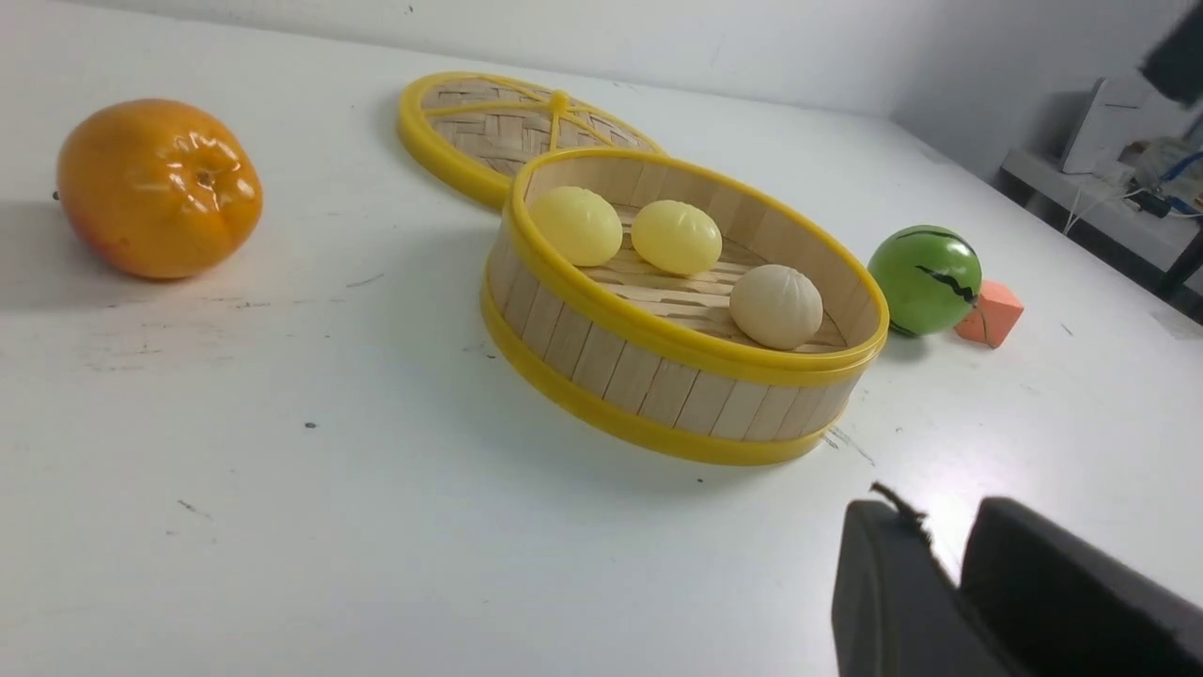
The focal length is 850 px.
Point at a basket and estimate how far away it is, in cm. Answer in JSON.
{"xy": [616, 332], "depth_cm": 39.1}
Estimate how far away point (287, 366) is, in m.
0.382
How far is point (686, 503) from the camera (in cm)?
39.1
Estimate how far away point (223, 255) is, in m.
0.398
